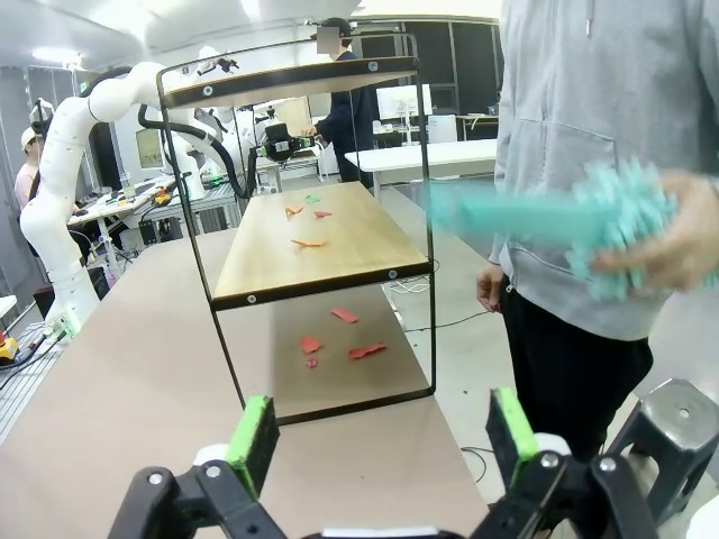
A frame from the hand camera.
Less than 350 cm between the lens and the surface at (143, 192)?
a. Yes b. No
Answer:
a
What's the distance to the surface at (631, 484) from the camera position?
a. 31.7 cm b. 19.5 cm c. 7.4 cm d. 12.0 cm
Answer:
c
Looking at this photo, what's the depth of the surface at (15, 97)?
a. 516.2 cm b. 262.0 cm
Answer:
b
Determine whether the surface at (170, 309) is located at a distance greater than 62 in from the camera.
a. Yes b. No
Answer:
b
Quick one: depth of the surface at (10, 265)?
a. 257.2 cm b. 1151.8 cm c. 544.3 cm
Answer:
a
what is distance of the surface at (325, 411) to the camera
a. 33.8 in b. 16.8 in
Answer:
b
